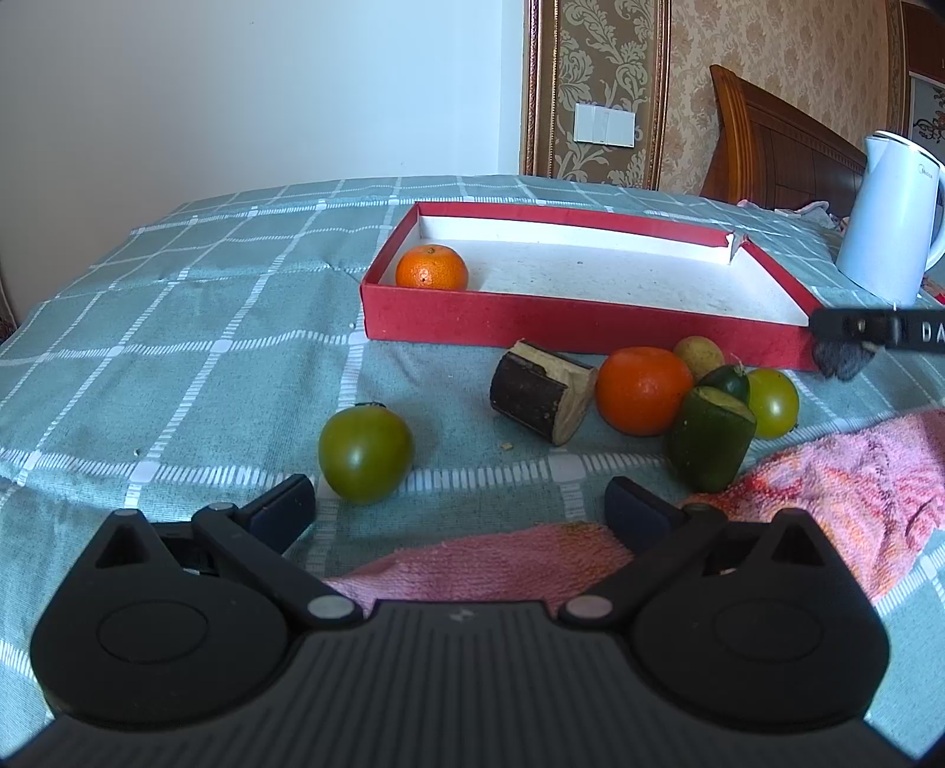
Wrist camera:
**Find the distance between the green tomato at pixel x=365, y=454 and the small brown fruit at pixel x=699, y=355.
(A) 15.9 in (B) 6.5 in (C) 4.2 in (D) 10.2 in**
B

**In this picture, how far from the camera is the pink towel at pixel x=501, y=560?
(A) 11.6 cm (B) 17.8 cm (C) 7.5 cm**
A

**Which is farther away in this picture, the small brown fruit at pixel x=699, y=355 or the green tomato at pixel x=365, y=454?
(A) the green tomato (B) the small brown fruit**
B

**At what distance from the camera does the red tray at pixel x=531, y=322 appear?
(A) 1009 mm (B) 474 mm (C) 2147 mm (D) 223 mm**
D

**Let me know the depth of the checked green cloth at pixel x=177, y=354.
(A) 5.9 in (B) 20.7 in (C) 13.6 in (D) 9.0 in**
D

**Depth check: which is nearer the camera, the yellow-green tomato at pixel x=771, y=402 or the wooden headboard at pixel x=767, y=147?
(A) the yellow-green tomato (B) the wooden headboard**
A

